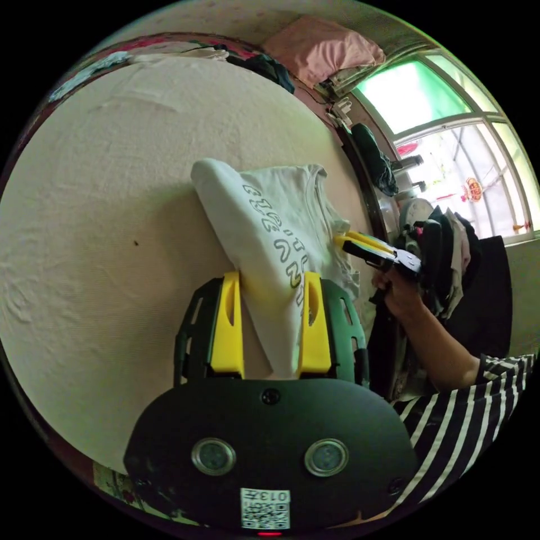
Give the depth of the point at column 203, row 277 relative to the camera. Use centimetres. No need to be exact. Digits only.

12

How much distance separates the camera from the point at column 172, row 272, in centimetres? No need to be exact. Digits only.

10

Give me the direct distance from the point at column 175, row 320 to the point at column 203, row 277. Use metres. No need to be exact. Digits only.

0.04

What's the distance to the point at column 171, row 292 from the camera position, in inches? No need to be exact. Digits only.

4

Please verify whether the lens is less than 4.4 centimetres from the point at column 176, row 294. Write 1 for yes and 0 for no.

0

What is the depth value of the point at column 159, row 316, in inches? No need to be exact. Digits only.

4

